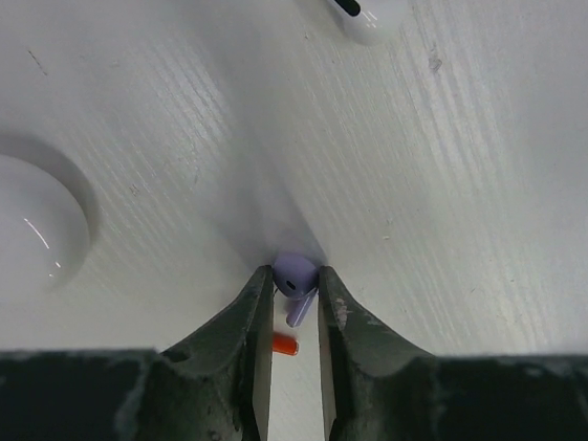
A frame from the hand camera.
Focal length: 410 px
lens-to-pixel 83,236 distance:
0.132m.
pixel 66,178/pixel 90,12 closer to camera:
Pixel 90,12.
estimated 3D distance, pixel 16,238 to pixel 73,90:
0.047m.
